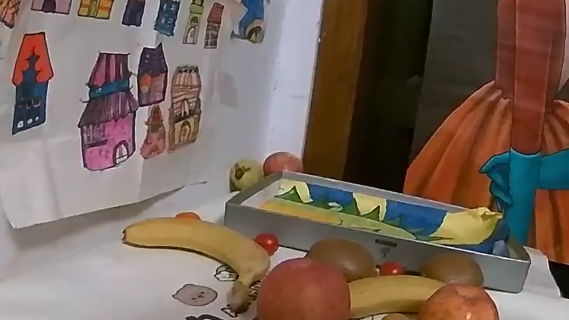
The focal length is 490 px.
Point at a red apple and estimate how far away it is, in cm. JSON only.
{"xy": [304, 296], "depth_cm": 32.9}
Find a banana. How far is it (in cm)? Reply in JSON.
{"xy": [221, 243], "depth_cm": 47.0}
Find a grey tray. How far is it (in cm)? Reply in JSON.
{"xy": [504, 273], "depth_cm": 46.1}
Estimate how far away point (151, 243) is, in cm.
48.3
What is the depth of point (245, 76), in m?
0.723
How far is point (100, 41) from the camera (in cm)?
40.9
